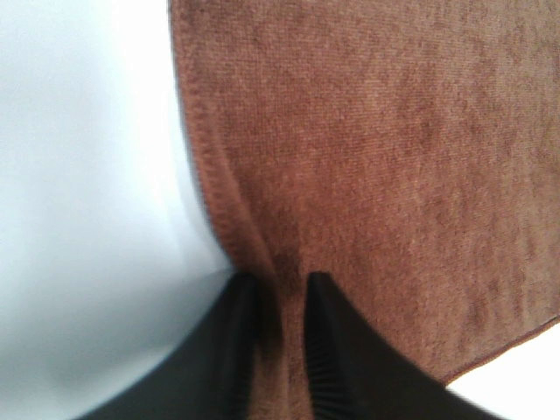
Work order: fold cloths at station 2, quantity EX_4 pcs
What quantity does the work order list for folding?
EX_4 pcs

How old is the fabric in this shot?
Can't tell its age from a photo.

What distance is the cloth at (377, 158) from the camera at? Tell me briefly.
Close to 15.7 centimeters.

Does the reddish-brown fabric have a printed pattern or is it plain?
It's plain, with no printed pattern on it.

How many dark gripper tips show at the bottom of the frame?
There are two dark tips at the bottom.

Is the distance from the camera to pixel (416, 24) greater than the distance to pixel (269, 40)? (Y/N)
Y.

